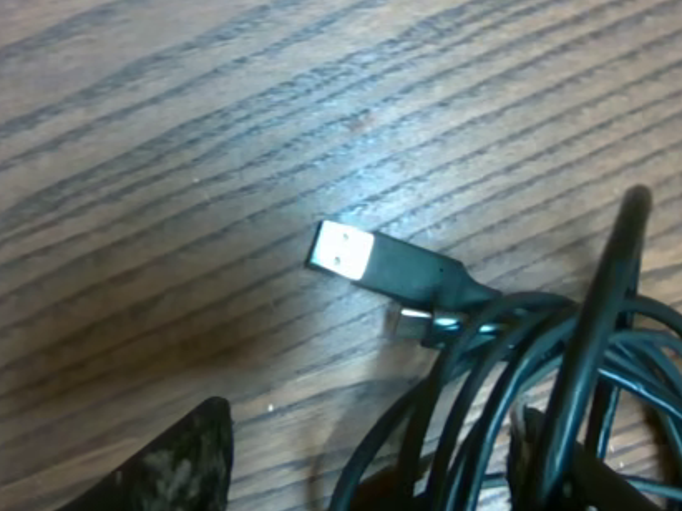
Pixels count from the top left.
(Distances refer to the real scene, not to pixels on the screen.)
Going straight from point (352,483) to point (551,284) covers 7.4cm.
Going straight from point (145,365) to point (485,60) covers 11.6cm.
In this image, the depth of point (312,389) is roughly 13.6cm.
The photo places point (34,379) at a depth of 12.7cm.
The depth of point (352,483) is 13.2cm.
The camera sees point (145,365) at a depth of 13.0cm.
